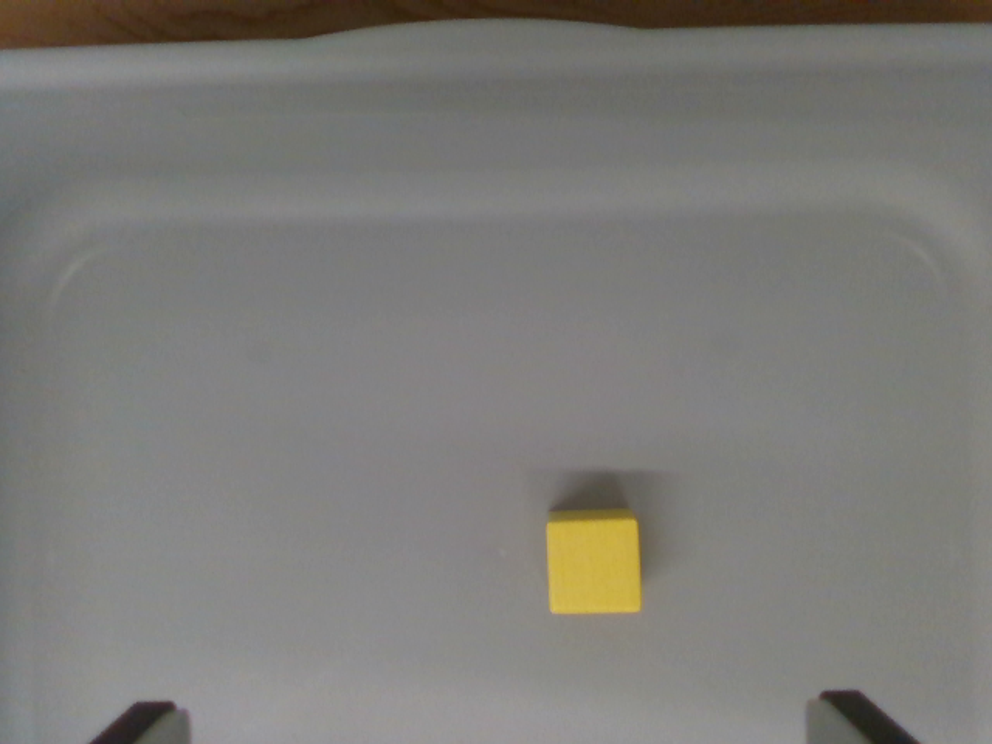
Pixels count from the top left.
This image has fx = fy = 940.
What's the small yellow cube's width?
0.045 m
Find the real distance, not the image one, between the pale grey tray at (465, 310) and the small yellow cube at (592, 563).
0.147 m
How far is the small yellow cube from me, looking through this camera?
0.454 m
